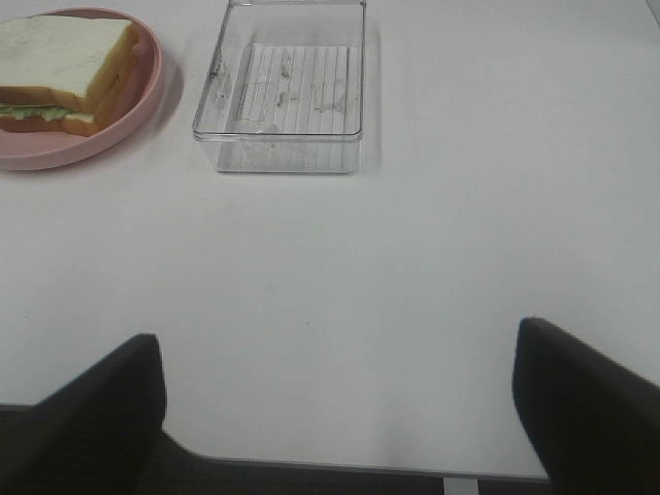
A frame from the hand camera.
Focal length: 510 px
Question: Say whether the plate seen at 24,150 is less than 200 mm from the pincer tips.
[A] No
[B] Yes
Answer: A

